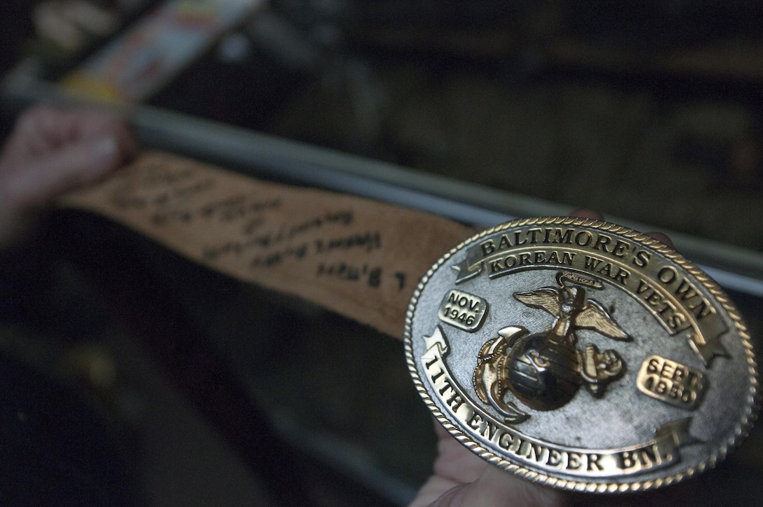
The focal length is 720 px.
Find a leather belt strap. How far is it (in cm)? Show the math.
Location: (279, 234)
Opposite edges: (69, 194), (423, 271)
Apparent size = √((423 − 69)² + (271 − 194)²) = 362 px
Actual size ≈ 13.0 cm
Distance from the camera = focal length × actual size ÷ apparent size = 720 × 13.0 ÷ 362 = 25.9 cm
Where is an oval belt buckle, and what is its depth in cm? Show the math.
Location: (582, 355)
Opposite edges: (408, 308), (756, 407)
Apparent size = √((756 − 408)² + (407 − 308)²) = 362 px
Actual size ≈ 9.3 cm
Distance from the camera = focal length × actual size ÷ apparent size = 720 × 9.3 ÷ 362 = 18.5 cm
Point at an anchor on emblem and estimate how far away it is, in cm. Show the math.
Location: (549, 352)
Opposite edges: (488, 404), (603, 306)
Apparent size = √((603 − 488)² + (404 − 306)²) = 151 px
Actual size ≈ 3.9 cm
Distance from the camera = focal length × actual size ÷ apparent size = 720 × 3.9 ÷ 151 = 18.6 cm
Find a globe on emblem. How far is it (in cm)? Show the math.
Location: (543, 370)
Opposite edges: (529, 335), (557, 407)
Apparent size = √((557 − 529)² + (407 − 335)²) = 77 px
Actual size ≈ 2.0 cm
Distance from the camera = focal length × actual size ÷ apparent size = 720 × 2.0 ÷ 77 = 18.7 cm
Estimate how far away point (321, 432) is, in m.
0.309
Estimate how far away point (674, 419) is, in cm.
17.6
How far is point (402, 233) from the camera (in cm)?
23.9
